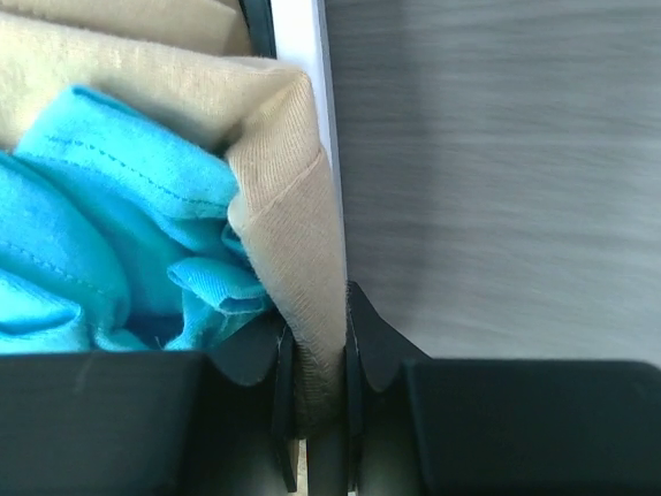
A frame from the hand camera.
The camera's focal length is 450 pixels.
* **the point at (479,253) distance from lens:** 173 mm
* **the point at (105,152) z distance from camera:** 95 mm
* **3D dist the point at (523,292) to the point at (27,53):** 168 mm
* **the point at (73,314) depth (from camera):** 99 mm
* **the point at (523,292) compared to the point at (83,160), nearer:** The point at (83,160)
* **the point at (385,91) distance from viewpoint:** 174 mm
